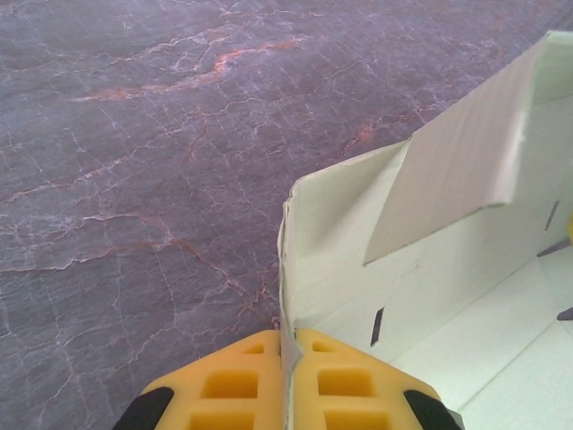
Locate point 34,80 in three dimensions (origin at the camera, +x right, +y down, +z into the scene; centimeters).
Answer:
(-14.3, -7.6, 20.1)

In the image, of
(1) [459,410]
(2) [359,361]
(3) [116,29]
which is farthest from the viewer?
(3) [116,29]

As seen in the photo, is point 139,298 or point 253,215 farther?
point 253,215

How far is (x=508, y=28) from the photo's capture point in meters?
0.430

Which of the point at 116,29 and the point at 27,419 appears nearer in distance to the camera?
the point at 27,419

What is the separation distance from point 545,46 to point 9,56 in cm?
25.7

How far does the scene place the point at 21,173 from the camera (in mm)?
171

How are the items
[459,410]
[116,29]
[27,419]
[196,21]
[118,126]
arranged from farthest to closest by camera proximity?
1. [196,21]
2. [116,29]
3. [118,126]
4. [459,410]
5. [27,419]

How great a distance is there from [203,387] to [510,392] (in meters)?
0.189

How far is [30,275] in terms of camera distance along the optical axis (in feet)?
0.492

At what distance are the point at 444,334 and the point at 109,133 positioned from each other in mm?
208

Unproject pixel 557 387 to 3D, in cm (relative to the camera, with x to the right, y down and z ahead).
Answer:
(14.8, 9.4, 19.5)

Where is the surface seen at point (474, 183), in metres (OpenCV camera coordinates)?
(0.032, -0.005, 0.061)

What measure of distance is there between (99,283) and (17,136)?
9.3cm

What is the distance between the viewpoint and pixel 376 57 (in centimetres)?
31.2

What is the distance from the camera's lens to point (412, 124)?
0.279 meters

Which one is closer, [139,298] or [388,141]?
[139,298]

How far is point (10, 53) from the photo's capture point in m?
0.206

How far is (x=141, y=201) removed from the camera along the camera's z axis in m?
0.182

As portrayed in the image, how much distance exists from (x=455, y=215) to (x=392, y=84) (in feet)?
0.877

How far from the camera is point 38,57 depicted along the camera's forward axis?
0.210 meters

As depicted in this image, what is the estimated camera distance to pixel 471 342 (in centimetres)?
18.7

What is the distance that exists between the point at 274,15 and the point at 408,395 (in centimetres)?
31.6
